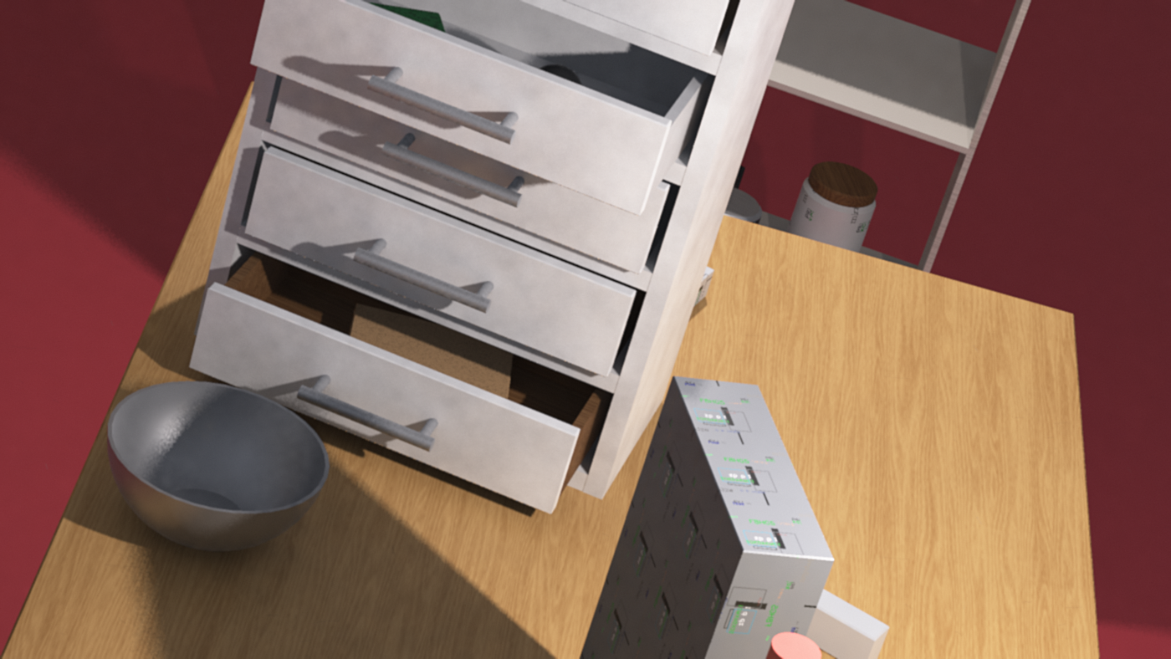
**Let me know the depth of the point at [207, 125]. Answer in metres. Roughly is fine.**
4.2 m

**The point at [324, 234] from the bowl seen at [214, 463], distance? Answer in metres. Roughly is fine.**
0.2 m

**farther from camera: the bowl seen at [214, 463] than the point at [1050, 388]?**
no

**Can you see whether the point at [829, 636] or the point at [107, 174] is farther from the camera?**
the point at [107, 174]

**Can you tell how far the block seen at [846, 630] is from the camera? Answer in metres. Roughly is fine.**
2.4 m

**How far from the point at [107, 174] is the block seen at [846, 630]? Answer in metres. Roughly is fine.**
1.8 m

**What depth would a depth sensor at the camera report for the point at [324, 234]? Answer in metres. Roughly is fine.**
2.5 m

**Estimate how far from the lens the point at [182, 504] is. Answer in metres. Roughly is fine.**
2.2 m

